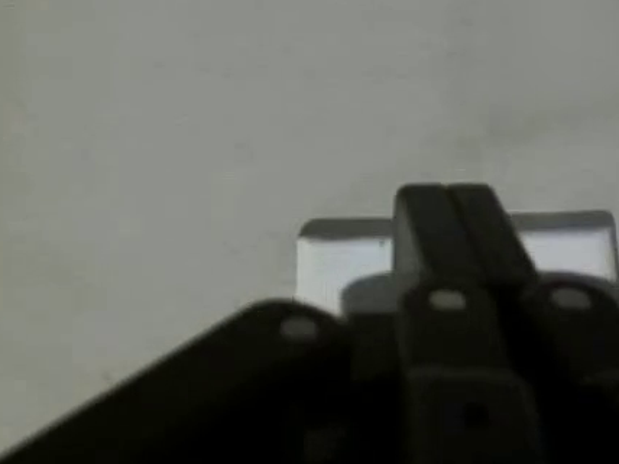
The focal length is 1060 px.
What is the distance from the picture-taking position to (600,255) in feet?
0.911

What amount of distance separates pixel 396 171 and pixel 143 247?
2.90 inches

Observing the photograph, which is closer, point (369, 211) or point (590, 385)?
point (590, 385)

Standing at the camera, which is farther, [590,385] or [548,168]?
[548,168]

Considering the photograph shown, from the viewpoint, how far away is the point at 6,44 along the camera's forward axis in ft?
1.024

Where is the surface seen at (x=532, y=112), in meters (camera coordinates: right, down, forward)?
(0.062, -0.034, 0.295)

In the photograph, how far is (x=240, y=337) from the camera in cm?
12.3

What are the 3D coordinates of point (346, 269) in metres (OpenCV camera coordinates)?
(0.010, 0.010, 0.286)

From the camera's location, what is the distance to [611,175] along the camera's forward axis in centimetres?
29.3

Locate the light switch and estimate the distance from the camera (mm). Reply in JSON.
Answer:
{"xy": [569, 249], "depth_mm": 278}

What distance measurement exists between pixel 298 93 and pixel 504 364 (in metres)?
0.189

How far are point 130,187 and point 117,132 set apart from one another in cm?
1.7

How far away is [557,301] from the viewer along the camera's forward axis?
0.434 feet

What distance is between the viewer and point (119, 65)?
30.8 cm

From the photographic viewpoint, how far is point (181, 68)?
1.002ft

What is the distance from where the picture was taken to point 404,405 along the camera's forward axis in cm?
10.5

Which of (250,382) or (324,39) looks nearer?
(250,382)

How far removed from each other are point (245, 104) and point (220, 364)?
7.51 inches
